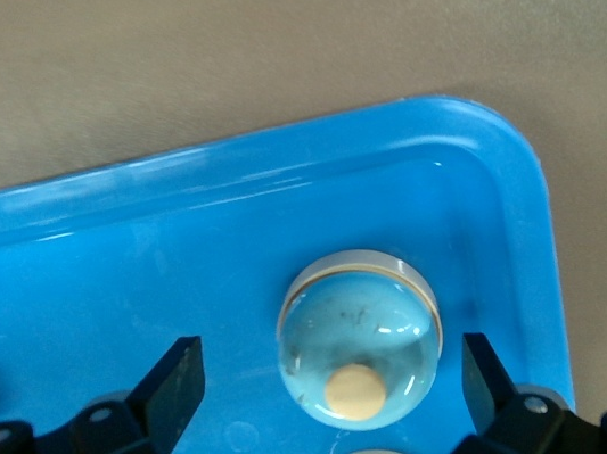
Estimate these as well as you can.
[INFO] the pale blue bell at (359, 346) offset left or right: right 1 centimetre
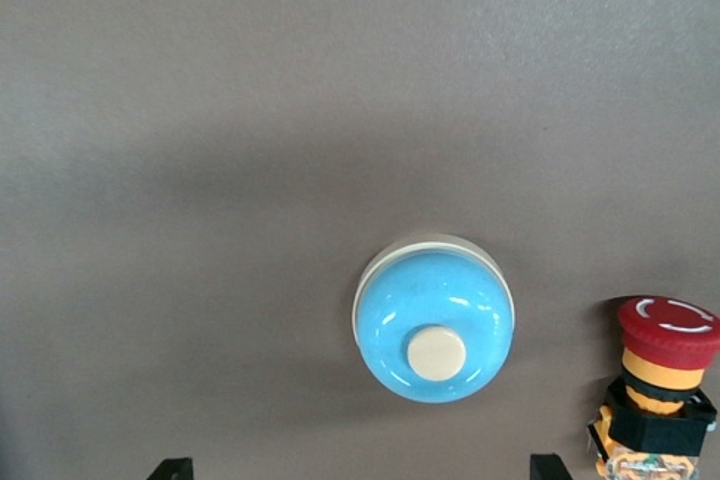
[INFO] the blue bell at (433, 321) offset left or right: right 2 centimetres
